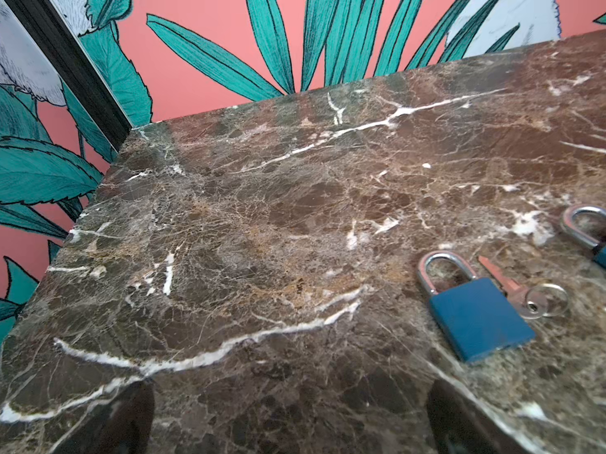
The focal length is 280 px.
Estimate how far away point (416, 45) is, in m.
0.360
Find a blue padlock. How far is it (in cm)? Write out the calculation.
Position in the image: (479, 320)
Edges: (440, 327), (494, 284)
Span in the image = sqrt((494 - 440)^2 + (327 - 284)^2) = 69 px
Real span ≈ 3.9 cm
Depth = focal length * real span / span in the image = 280 * 3.9 / 69 = 15.8 cm
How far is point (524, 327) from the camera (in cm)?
14.2
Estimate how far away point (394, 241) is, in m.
0.201
